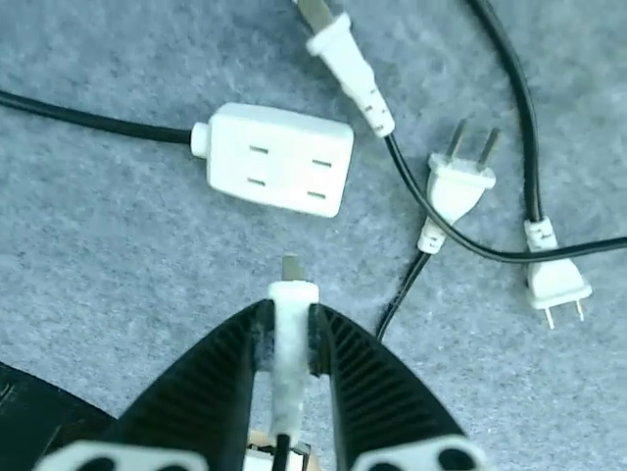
The additional distance from the camera to the spot at pixel (141, 381), beyond the spot at pixel (178, 58), is 9.1 centimeters.
The range from the camera to the white outlet block seen at (279, 160) is 15.5 centimeters.
Measured in 3D, the distance from the white outlet block seen at (279, 160) to the white two-prong plug seen at (292, 290) is 4.9 centimeters.
The direct distance between the spot at pixel (165, 443) and the spot at pixel (141, 381) works out to 18.7 centimeters.
The white two-prong plug seen at (292, 290) lies at roughly 13.1 centimeters from the camera.
Subtracting the depth of the spot at pixel (165, 443) from that of the spot at pixel (548, 454) gives 18.8 centimeters.
The depth of the spot at pixel (225, 391) is 9.4 centimeters.
Measured in 3D, the distance from the spot at pixel (225, 391) to the spot at pixel (140, 263) is 12.7 centimeters.
